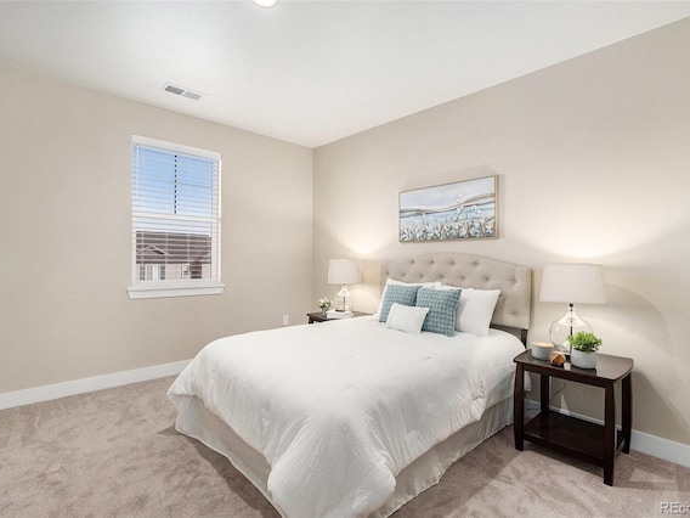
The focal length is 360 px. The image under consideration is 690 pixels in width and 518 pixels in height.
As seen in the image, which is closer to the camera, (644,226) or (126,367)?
(644,226)

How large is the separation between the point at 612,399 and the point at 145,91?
4.23 m

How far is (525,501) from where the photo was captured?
1.82 meters

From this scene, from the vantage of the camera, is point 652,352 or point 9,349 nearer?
point 652,352

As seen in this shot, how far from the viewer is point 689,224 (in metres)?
2.19

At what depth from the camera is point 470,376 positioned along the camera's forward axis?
2.17 m

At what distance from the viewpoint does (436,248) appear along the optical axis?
11.5ft

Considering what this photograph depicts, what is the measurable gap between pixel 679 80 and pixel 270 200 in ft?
12.5

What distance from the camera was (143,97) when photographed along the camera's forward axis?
3.46 m

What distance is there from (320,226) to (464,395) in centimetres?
322

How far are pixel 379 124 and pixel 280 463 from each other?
11.6ft

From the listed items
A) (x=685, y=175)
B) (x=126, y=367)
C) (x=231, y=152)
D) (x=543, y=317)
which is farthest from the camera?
(x=231, y=152)

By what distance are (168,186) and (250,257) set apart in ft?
3.83

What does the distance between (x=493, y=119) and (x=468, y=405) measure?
92.3 inches

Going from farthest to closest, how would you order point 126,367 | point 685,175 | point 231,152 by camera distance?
point 231,152 → point 126,367 → point 685,175

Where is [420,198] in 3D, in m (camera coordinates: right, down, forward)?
(0.76, -0.60, 3.60)

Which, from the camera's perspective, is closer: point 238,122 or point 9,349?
point 9,349

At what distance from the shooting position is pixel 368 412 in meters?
1.58

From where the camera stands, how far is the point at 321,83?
10.2ft

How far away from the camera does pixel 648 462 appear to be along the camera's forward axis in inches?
86.3

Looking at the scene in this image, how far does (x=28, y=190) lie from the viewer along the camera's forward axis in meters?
3.01

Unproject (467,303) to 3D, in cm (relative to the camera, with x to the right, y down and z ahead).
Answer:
(97, 35, 284)

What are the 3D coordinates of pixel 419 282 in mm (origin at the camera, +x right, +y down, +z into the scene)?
(735, 232, 3533)
